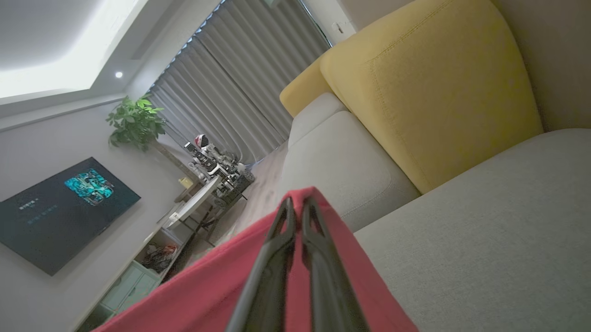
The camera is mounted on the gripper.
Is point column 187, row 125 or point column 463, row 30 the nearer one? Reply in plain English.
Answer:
Depth-wise, of point column 187, row 125 and point column 463, row 30, the nearer is point column 463, row 30.
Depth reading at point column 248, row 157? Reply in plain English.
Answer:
Seen from the camera, point column 248, row 157 lies at a depth of 166.8 inches.
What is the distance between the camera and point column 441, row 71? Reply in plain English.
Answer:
The distance from the camera to point column 441, row 71 is 17.8 inches.
